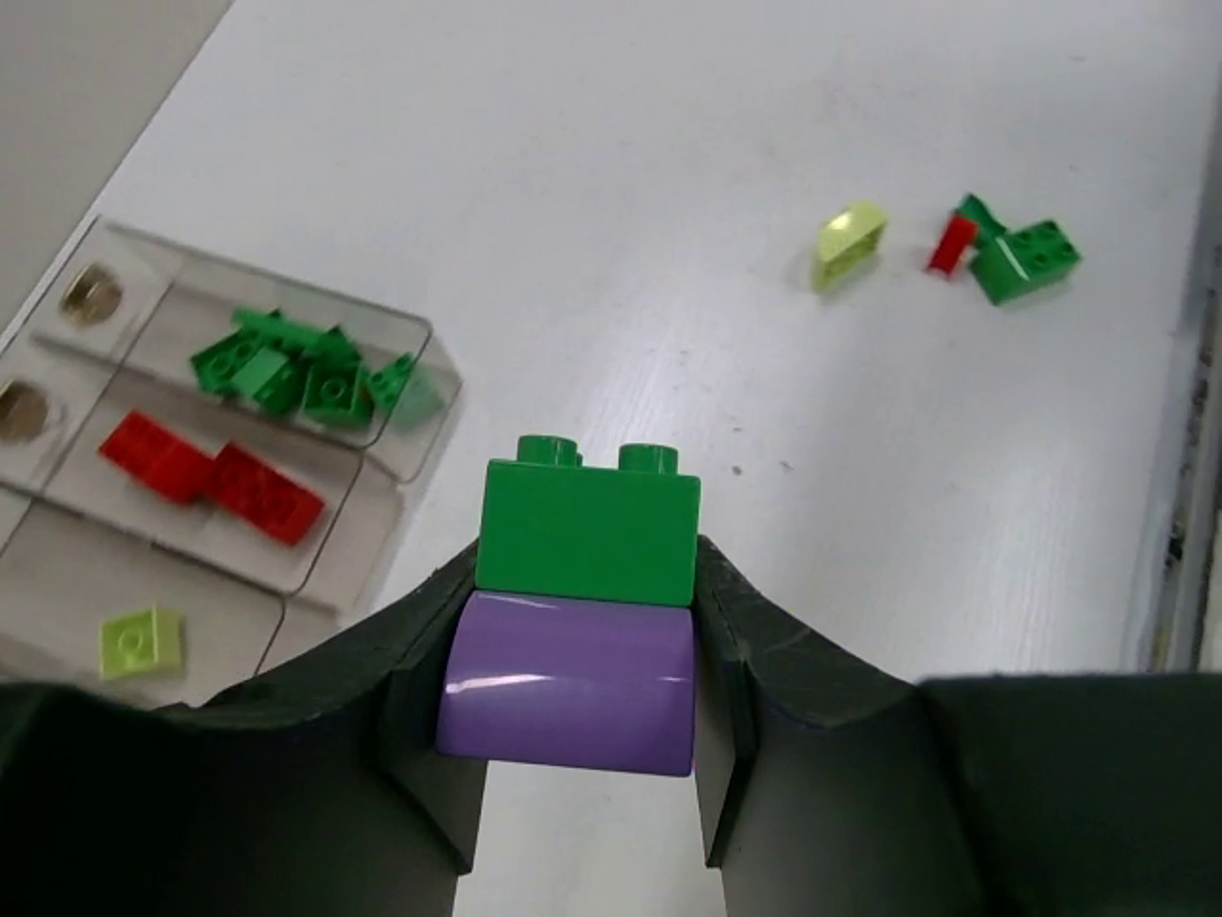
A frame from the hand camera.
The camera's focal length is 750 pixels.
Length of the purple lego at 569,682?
Around 3.2 centimeters
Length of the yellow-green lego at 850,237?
Around 5.1 centimeters
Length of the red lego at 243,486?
Around 6.7 centimeters
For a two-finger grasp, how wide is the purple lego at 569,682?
Around 2.2 centimeters
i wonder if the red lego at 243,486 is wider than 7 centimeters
No
